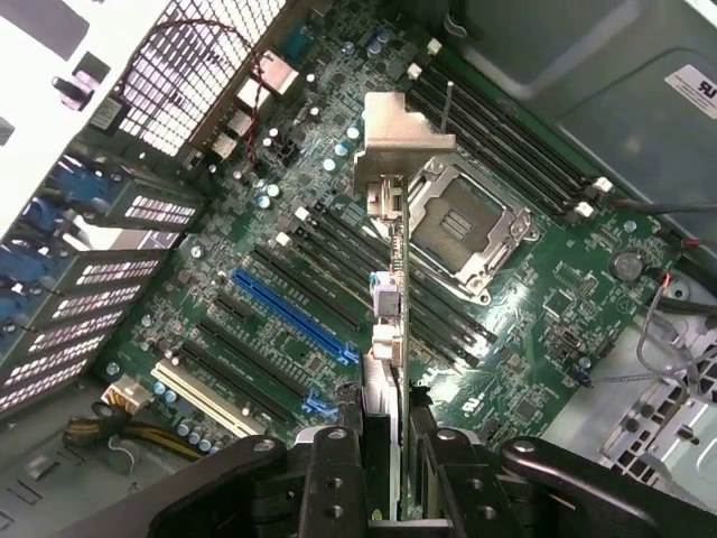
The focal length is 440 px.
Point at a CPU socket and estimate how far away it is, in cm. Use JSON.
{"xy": [468, 224], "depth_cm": 30.0}
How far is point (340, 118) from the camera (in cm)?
29.4
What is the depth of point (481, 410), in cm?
31.2
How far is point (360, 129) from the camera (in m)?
0.295
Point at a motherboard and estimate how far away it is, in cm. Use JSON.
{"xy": [242, 339], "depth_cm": 30.3}
